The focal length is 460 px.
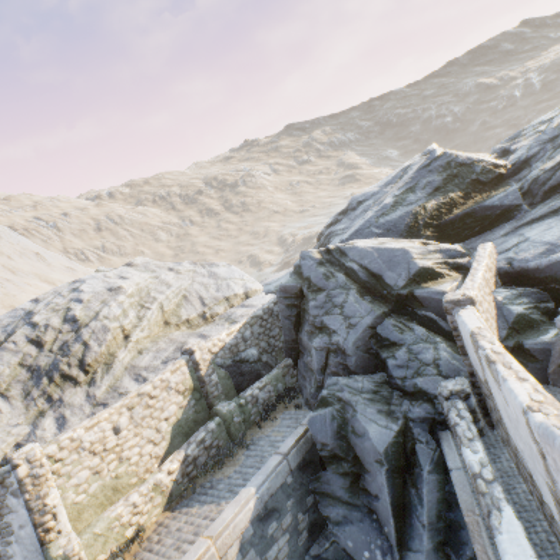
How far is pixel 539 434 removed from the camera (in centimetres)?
612

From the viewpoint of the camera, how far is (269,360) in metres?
18.9

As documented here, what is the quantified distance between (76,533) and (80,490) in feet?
3.22

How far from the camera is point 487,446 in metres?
11.5

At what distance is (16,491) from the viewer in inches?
445

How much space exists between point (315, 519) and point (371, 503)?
2.05 meters

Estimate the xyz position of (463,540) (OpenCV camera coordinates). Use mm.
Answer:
(4193, 5930, 12088)

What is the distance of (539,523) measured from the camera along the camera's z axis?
358 inches

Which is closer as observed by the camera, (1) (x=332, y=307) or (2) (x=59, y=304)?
(1) (x=332, y=307)

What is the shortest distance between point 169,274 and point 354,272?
45.3 feet

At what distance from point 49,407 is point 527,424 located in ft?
53.0

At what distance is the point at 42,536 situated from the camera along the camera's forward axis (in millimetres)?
11456

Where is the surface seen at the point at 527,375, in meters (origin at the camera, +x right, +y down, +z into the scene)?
(3.81, 1.41, 7.77)

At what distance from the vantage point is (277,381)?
17.9 metres

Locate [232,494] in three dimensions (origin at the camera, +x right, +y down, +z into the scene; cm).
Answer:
(-131, 555, 1298)

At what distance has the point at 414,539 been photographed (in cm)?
1231

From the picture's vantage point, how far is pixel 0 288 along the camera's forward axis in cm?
5399

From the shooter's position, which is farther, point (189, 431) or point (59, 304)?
point (59, 304)

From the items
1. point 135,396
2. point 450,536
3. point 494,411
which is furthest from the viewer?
point 135,396

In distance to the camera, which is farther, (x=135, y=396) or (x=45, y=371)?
(x=45, y=371)

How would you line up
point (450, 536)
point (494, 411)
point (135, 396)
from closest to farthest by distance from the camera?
1. point (494, 411)
2. point (450, 536)
3. point (135, 396)

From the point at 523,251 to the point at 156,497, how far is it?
43.4 feet

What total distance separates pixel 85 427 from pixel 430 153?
1752 cm
